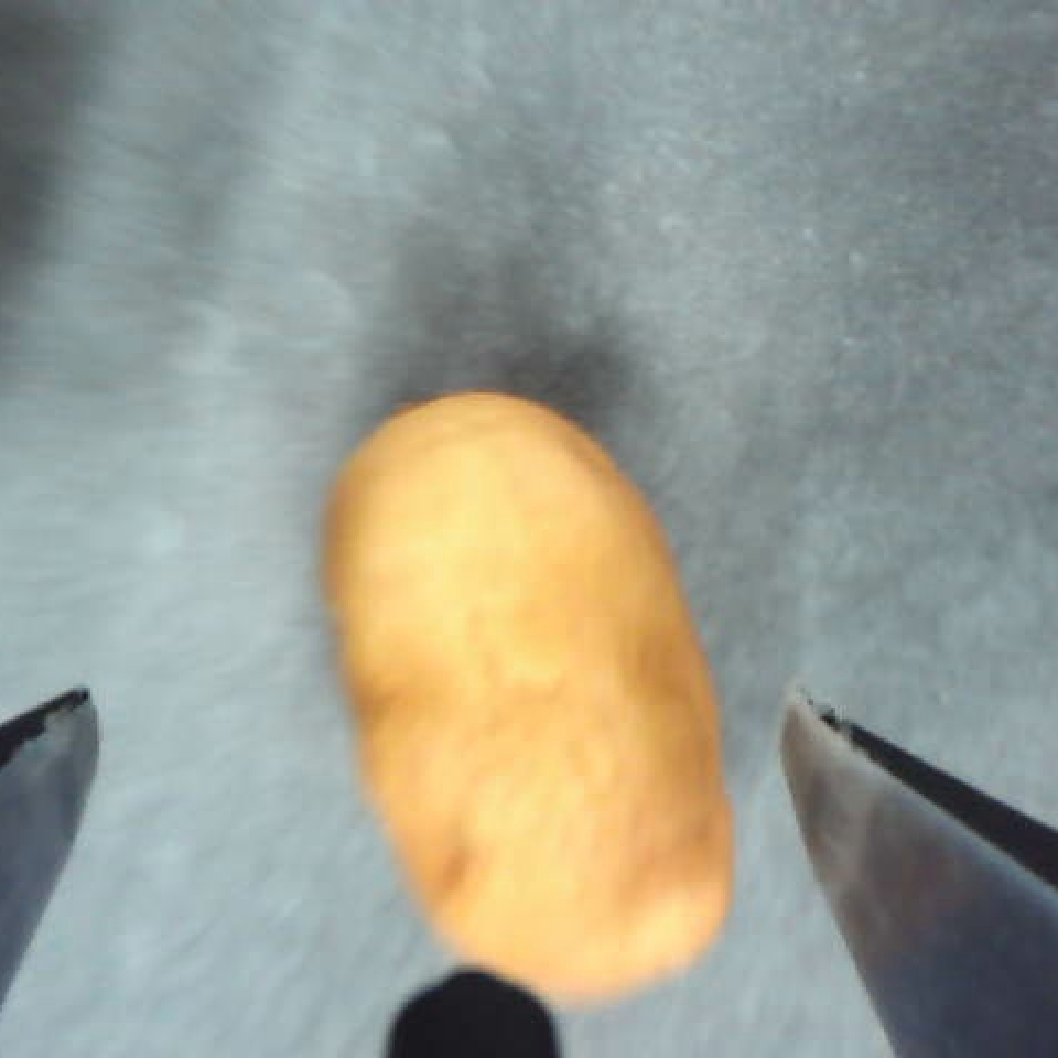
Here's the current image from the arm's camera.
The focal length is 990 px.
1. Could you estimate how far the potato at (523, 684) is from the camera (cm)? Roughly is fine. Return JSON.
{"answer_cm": 14}
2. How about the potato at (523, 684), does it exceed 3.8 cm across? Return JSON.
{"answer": true}
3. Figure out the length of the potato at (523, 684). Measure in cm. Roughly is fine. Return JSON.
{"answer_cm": 9}
